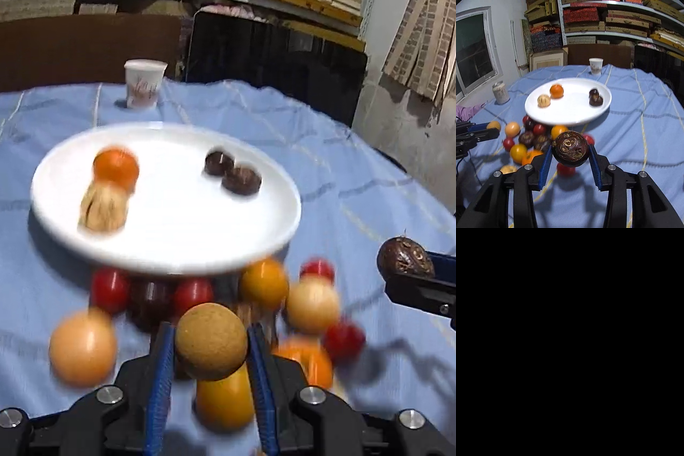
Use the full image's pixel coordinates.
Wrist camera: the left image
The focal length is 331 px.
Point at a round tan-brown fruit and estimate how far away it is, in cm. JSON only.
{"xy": [209, 341], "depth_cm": 10.7}
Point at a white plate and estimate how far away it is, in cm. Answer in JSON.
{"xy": [171, 251], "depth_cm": 26.9}
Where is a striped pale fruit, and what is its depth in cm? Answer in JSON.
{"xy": [103, 215], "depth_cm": 25.1}
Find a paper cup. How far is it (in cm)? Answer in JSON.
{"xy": [144, 83], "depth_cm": 49.7}
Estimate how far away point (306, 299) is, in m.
0.228
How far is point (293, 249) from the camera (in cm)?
31.1
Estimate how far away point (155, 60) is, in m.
1.212
